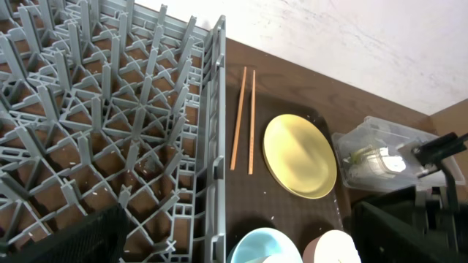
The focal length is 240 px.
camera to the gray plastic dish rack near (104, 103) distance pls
~36.0 cm
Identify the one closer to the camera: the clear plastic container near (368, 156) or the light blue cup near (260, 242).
the light blue cup
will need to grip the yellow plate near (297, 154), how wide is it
~18.2 cm
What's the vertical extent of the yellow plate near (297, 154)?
~1.7 cm
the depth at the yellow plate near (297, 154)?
~50.5 cm
